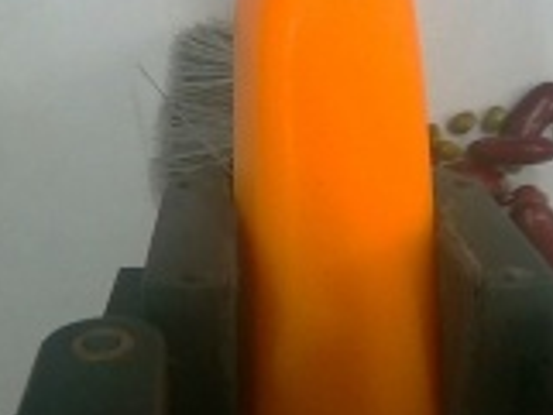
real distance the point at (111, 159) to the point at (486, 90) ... 7.7 cm
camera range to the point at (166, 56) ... 15.3 cm
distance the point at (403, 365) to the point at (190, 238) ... 2.8 cm
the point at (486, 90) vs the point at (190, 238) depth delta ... 6.8 cm
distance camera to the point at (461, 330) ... 7.9 cm
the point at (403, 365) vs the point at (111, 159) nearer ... the point at (403, 365)
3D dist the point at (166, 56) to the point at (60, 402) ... 10.2 cm
